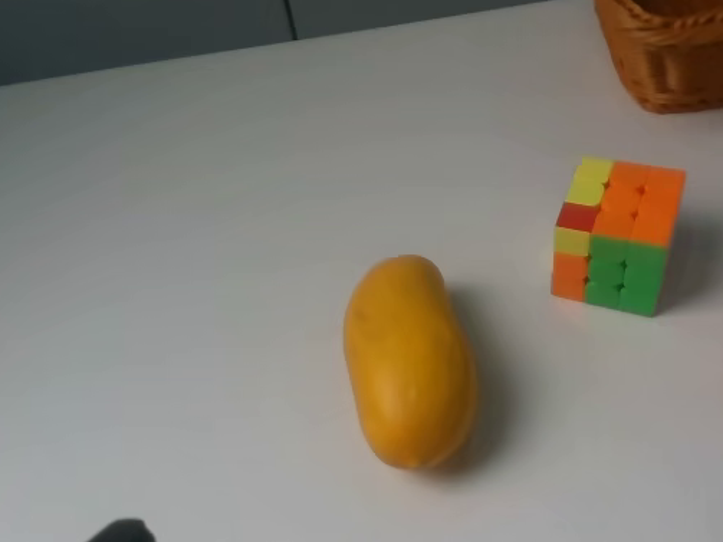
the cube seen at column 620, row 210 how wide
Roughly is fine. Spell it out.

fifty-six millimetres

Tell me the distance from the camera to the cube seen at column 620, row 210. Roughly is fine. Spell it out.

four hundred forty-four millimetres

